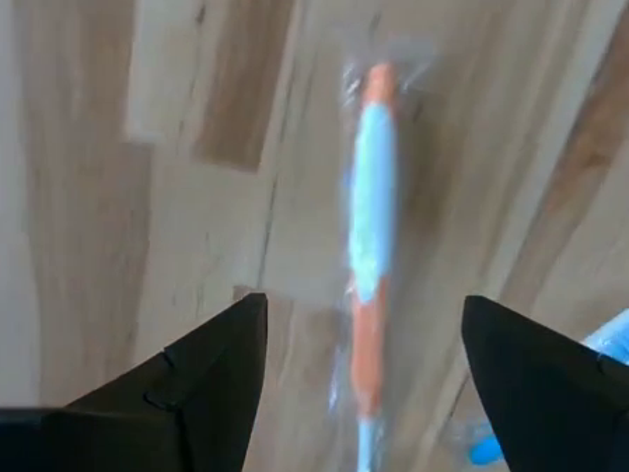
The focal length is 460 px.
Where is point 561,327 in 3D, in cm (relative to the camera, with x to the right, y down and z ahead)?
(8.5, 3.2, 15.4)

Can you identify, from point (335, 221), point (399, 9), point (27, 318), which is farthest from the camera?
point (27, 318)

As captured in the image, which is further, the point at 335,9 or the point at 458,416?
the point at 458,416

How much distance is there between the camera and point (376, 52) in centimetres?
13.0

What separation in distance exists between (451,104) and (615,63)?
0.05 meters

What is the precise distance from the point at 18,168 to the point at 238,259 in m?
0.08

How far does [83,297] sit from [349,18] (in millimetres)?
130

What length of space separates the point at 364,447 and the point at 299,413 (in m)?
0.03

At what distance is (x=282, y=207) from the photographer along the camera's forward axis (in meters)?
0.15

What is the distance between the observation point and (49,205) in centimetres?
15.3

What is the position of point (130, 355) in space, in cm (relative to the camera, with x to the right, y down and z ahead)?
(-6.9, 4.5, 17.1)

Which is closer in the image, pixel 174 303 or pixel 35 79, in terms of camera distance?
pixel 35 79

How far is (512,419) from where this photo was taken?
80 mm

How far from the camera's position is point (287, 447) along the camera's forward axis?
18.1 cm

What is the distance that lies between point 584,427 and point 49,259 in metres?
0.17

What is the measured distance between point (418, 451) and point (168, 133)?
0.491 ft

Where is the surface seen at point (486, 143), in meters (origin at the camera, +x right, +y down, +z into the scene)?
(0.052, -0.028, 0.136)

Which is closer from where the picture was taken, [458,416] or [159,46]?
[159,46]

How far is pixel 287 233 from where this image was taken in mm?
150

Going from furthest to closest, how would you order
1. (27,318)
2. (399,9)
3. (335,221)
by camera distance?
(27,318), (335,221), (399,9)

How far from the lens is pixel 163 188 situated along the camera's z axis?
149 mm

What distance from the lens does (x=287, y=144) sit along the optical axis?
0.462 feet

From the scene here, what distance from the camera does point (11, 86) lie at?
0.463 feet
